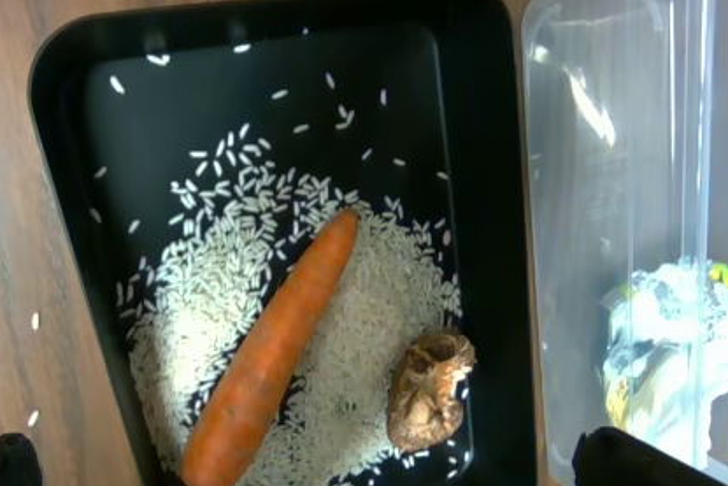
If a hook dragged the carrot horizontally until it reached the nearer side edge of the picture, would it move right or left? Return JSON. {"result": "left"}
Would the carrot be cut away before the middle if you cropped the photo bit by bit from its right side? Return JSON. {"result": "no"}
